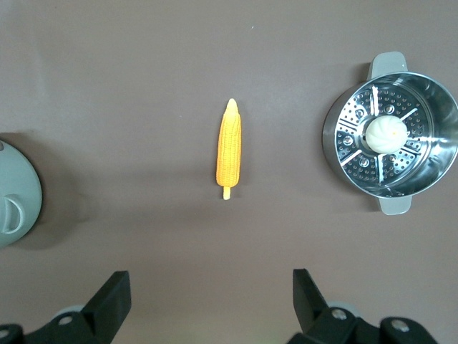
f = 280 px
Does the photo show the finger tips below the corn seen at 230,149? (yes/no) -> Yes.
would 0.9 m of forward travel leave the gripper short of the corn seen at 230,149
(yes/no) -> no
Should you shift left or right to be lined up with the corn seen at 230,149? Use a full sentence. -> Measured against the claw, the corn seen at 230,149 lies right.
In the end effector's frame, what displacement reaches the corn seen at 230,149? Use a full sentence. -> Move 0.013 m to the right, 0.061 m up and 0.397 m forward.
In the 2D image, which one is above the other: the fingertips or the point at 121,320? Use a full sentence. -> In the 2D image, the fingertips are above the point at 121,320.
